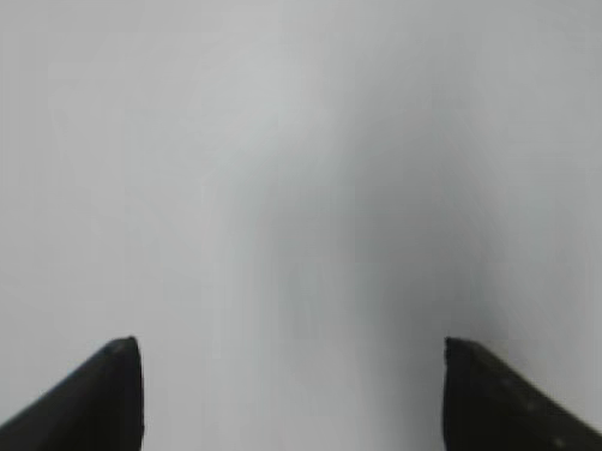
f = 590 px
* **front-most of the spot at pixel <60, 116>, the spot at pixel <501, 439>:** the spot at pixel <501, 439>
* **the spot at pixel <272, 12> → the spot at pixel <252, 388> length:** 191 mm
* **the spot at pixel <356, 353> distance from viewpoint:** 315 mm
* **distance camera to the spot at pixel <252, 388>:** 316 mm
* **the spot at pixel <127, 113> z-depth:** 284 mm
